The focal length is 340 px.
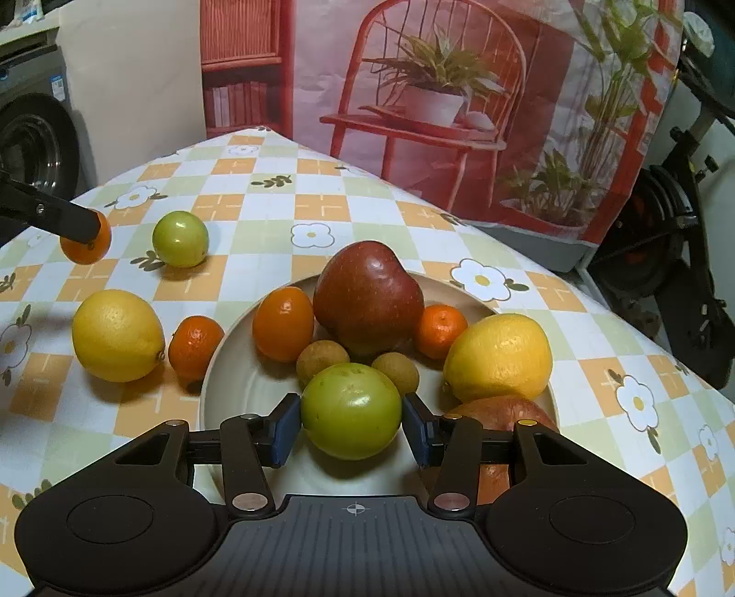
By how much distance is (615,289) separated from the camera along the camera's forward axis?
0.958m

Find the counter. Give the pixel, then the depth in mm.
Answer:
(367, 201), 353 mm

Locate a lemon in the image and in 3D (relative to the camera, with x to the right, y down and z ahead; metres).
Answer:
(118, 335), at (-0.126, 0.008, 0.154)

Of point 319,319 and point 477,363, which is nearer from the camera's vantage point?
point 477,363

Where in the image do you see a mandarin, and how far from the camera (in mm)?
[195,346], 173 mm

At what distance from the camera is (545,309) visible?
10.57 inches

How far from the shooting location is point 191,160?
1.320 ft

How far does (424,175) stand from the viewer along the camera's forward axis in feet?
2.600

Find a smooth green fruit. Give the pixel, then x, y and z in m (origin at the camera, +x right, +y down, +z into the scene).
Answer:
[351,410], at (0.000, 0.034, 0.128)

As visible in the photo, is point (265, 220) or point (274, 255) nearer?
point (274, 255)

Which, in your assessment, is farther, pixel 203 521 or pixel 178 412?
pixel 178 412

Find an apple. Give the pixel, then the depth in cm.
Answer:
(367, 293), 17.6 cm

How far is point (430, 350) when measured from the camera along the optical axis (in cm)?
20.2

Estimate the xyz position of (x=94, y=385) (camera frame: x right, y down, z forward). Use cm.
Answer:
(-17.1, 4.2, 17.8)

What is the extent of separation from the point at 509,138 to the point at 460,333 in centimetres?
76.2

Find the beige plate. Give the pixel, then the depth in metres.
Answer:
(224, 381), 0.175 metres

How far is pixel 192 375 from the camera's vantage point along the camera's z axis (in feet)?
0.579

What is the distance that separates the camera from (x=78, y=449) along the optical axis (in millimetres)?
147

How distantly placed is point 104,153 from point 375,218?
47.36 inches

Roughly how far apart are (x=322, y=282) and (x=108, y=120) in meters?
1.232

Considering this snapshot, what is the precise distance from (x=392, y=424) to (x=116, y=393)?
0.562 feet

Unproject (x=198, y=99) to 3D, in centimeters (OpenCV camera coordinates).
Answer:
(-48.0, -69.5, 83.0)

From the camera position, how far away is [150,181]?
0.359m
